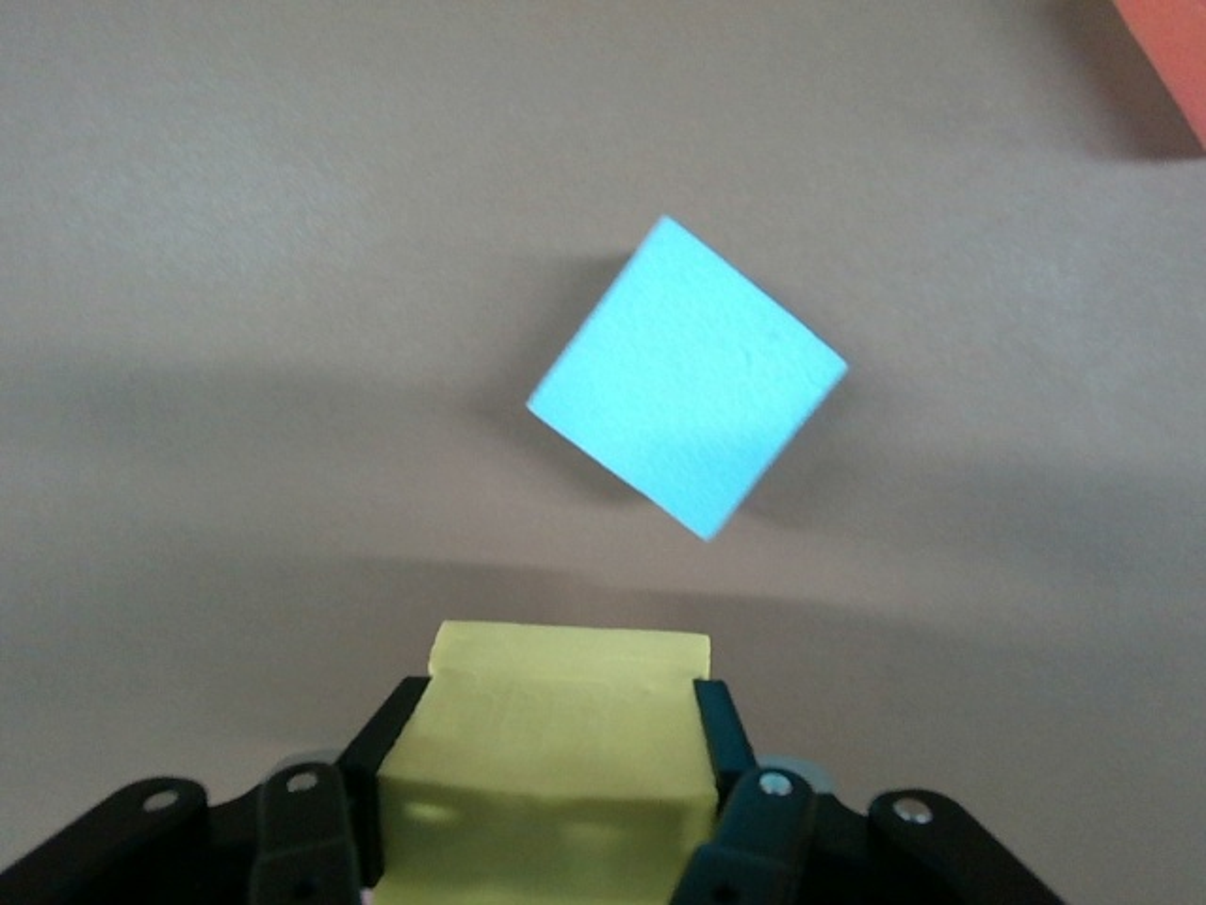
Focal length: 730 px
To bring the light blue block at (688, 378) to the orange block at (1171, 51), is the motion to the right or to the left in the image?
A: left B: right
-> B
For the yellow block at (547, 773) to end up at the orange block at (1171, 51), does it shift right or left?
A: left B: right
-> B
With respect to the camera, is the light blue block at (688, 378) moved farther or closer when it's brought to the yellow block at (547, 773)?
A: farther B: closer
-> B
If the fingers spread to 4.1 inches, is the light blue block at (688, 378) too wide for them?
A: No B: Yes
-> A
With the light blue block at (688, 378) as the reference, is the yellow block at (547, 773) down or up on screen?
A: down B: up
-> A
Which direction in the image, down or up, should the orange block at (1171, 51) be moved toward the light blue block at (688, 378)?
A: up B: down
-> B
